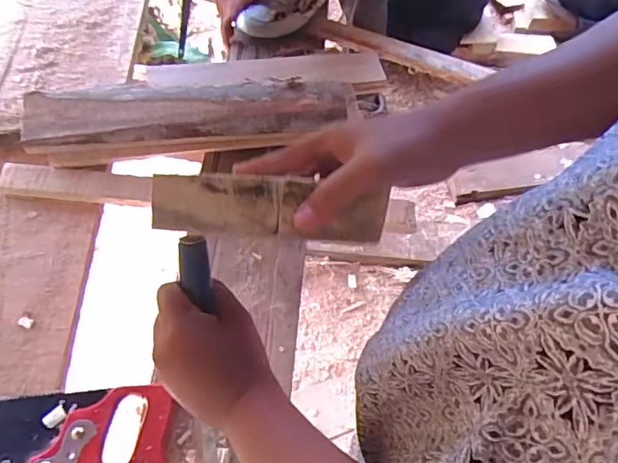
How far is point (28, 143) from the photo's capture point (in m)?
0.646

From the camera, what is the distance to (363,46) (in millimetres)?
841

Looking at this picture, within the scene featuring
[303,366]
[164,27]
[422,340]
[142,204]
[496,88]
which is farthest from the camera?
[164,27]

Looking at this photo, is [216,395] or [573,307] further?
[216,395]

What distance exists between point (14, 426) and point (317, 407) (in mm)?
827

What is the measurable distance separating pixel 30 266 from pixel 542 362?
0.605m

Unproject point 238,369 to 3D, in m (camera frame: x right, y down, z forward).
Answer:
(-0.055, 0.107, 0.399)

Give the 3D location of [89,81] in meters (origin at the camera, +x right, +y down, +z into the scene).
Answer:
(-0.333, -0.228, 0.783)

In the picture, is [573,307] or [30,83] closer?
[573,307]

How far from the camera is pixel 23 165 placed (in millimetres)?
670

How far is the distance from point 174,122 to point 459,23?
1.209 metres

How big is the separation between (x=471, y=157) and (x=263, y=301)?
336 millimetres

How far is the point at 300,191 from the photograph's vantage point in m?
0.373

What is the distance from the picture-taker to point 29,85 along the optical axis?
76.3 centimetres

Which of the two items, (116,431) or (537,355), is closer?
(537,355)

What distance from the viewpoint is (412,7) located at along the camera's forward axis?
1452mm

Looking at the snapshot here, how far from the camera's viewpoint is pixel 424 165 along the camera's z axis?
1.202 ft

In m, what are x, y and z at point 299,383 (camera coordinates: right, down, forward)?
(-0.025, 0.377, 1.281)

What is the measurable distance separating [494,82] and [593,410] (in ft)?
0.826

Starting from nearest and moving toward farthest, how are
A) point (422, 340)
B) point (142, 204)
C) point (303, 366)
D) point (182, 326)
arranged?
point (422, 340) → point (182, 326) → point (142, 204) → point (303, 366)

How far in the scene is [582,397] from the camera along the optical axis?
177 millimetres

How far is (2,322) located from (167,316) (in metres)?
0.301

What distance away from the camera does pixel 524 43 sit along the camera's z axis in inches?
66.87
